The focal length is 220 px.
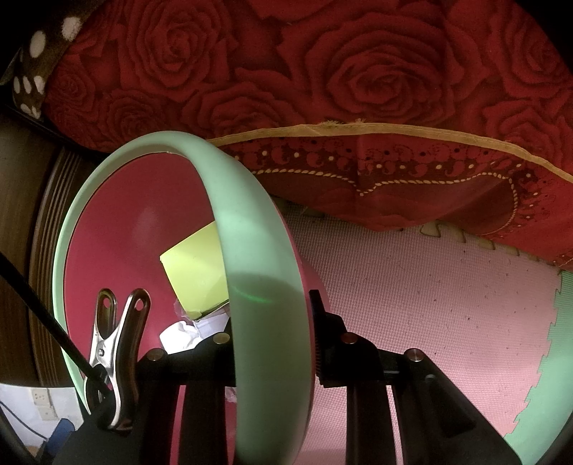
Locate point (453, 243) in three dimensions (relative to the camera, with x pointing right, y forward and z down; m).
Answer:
(0.178, 0.192, 0.011)

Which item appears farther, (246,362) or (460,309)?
(460,309)

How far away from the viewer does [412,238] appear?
21.0cm

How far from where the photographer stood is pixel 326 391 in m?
0.200

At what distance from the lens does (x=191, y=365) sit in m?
0.068

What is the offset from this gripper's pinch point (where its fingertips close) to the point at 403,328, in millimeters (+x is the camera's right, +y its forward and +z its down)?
(116, 63, 62)

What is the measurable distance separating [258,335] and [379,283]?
18.2cm

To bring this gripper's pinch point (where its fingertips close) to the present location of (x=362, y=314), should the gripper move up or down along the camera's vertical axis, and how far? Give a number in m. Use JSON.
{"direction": "down", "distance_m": 0.048}

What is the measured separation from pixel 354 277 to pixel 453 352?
148mm

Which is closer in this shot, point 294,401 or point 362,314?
point 294,401

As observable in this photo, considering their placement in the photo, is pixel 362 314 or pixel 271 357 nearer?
pixel 271 357

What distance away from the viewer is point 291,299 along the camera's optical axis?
0.071 meters

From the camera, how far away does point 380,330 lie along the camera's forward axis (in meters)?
0.200

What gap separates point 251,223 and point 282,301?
3.0cm

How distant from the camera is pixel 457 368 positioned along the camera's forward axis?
0.512 feet

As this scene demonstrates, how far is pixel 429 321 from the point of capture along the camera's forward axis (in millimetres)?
184

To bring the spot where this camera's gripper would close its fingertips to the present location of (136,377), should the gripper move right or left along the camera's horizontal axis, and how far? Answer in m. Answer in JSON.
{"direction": "left", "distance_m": 0.060}

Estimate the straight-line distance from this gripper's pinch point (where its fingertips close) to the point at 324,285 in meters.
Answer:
0.109

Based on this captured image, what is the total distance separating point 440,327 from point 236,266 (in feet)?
0.734

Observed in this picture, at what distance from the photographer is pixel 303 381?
0.191 ft

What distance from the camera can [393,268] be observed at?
0.211 metres

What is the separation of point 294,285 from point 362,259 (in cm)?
16.7

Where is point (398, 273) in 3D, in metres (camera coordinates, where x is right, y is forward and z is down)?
(0.112, 0.208, 0.042)

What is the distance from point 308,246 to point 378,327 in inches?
4.69

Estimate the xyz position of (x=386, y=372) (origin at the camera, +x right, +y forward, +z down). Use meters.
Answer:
(0.038, 0.067, 0.054)
